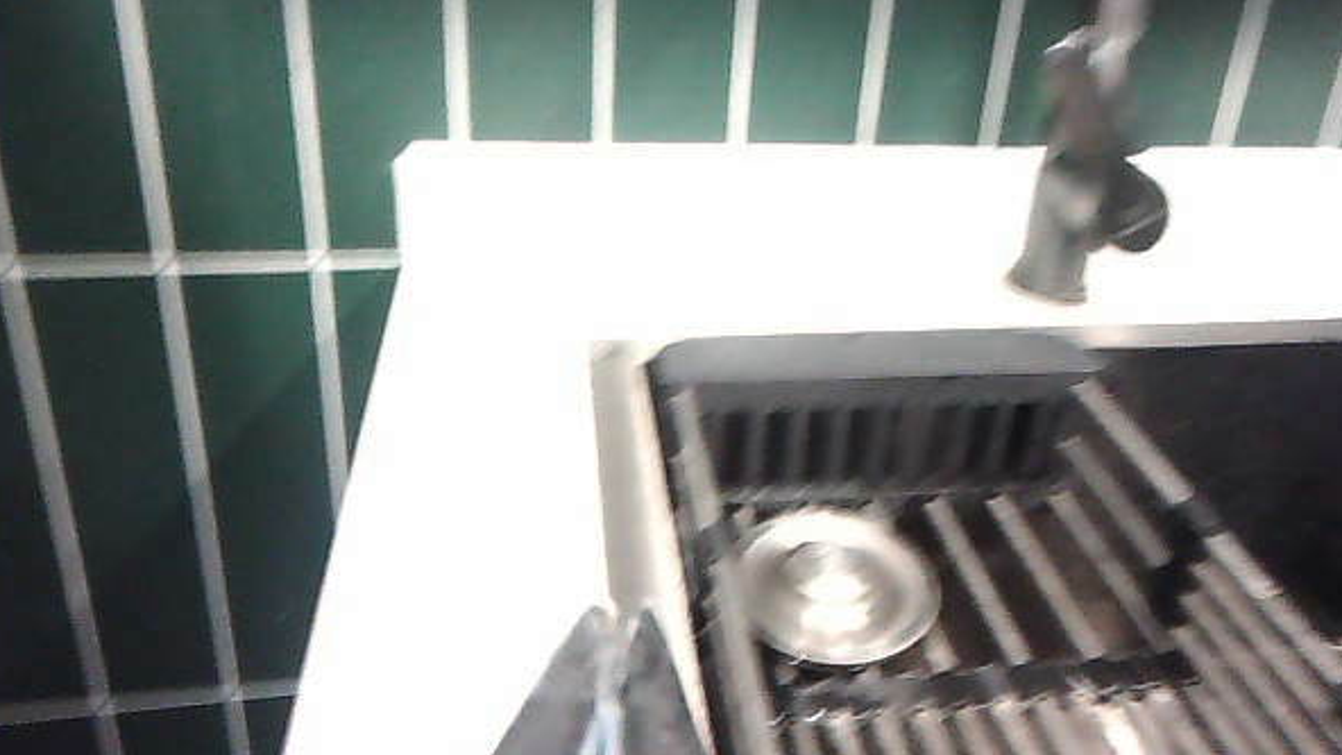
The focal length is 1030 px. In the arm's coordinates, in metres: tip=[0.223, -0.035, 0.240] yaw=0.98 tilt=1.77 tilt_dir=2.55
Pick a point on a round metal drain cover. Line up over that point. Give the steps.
Round metal drain cover: pixel (833, 586)
Going straight down, the gripper lands: below the image
Offset right in the image ≈ 0.056 m
Offset up in the image ≈ 0.276 m
Image right, in the arm's axes = (cos(yaw), sin(yaw)) = (cos(0.98), sin(0.98)) = (0.557, 0.830)
Image up, in the arm's axes = (-sin(yaw), cos(yaw)) = (-0.830, 0.557)
Move = offset right * image right + offset up * image up = 0.056 * (0.557, 0.830) + 0.276 * (-0.830, 0.557) = (-0.198, 0.200) m
Target = tip + move = (0.223, -0.035) + (-0.198, 0.200) = (0.025, 0.165) m
Length of the move = sqrt((-0.198)^2 + 0.200^2) = 0.281 m
Lined up already (within 0.02 m)? 0.281 >= 0.02, so no
